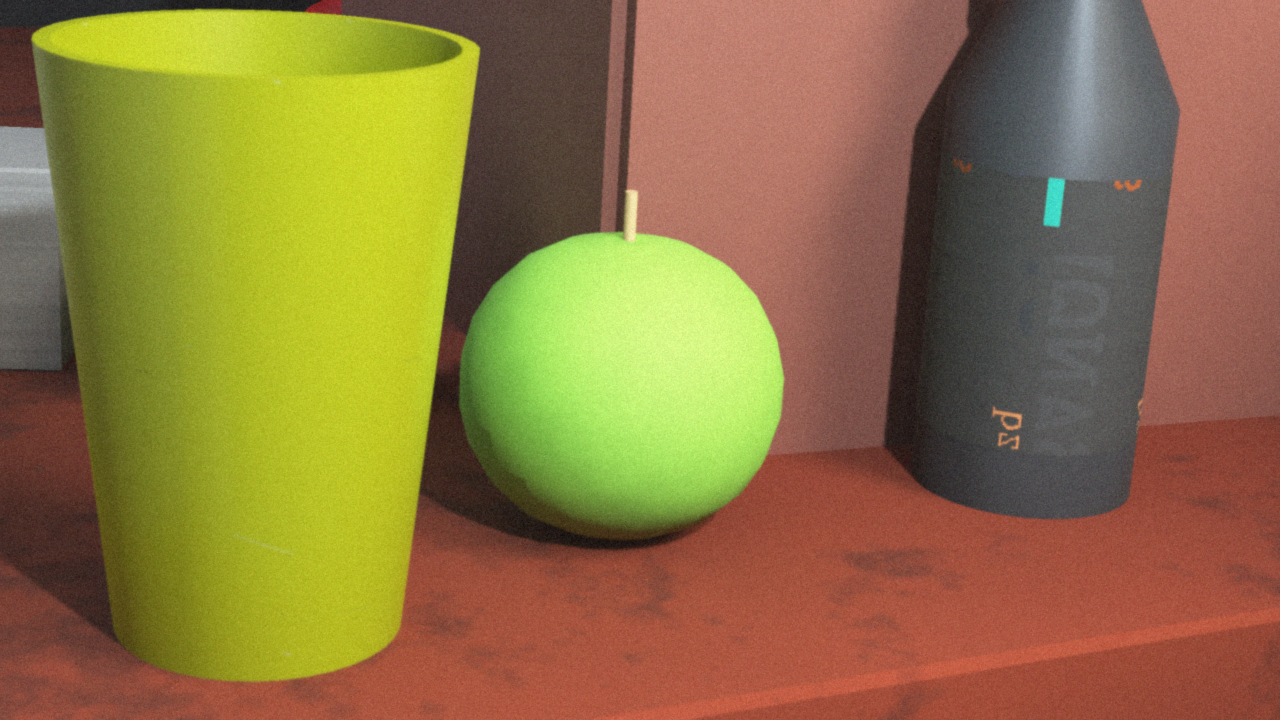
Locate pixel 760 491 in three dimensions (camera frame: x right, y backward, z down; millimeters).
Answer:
(27, -468, 30)

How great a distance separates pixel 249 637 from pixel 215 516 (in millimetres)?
24

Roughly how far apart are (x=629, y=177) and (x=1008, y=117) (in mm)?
83

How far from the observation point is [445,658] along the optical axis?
376 millimetres

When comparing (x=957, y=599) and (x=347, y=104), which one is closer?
(x=347, y=104)

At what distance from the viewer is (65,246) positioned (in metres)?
0.35

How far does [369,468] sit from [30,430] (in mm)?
154

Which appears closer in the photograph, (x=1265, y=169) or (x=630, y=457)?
(x=630, y=457)

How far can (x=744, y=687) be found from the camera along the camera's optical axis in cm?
37.2

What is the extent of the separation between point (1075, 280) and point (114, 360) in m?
0.21

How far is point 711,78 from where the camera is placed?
458mm

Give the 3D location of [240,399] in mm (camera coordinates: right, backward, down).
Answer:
(-66, -342, 7)

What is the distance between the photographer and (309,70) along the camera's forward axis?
391 mm

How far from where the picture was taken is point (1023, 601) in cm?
41.6

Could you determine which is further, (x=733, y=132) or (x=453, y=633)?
(x=733, y=132)

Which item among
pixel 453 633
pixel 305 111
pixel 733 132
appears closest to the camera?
pixel 305 111

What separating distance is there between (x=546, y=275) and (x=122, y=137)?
0.358 feet

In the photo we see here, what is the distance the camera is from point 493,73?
1.753ft

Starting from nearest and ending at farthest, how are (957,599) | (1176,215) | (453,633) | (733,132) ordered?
1. (453,633)
2. (957,599)
3. (733,132)
4. (1176,215)

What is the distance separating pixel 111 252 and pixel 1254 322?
1.020 feet

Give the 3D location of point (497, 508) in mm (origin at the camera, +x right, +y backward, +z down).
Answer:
(-31, -449, 32)

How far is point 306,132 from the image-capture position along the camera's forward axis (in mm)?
326

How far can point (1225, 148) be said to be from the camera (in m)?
0.51
